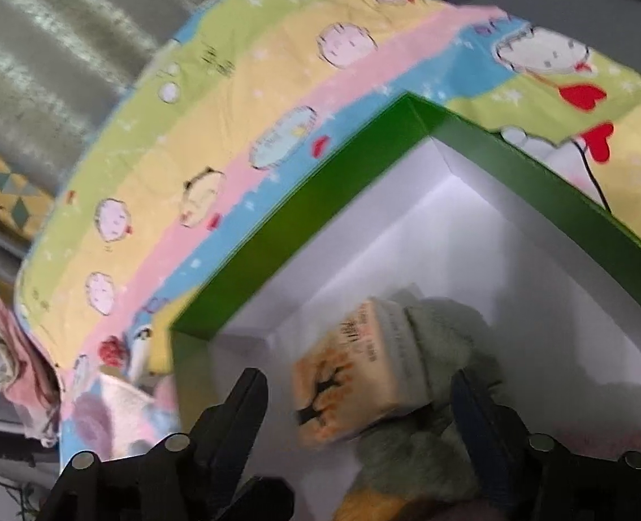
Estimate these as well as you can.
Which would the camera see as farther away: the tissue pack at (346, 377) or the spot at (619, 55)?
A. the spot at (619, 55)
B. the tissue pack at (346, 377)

A

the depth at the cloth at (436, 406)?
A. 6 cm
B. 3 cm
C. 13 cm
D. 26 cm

C

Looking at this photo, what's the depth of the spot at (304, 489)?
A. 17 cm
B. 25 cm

A

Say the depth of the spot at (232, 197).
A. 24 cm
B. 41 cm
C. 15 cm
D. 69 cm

B

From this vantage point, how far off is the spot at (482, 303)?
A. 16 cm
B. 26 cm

A

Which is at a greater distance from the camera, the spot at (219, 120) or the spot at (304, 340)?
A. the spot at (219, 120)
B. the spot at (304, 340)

A

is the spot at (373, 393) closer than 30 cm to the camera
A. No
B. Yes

B

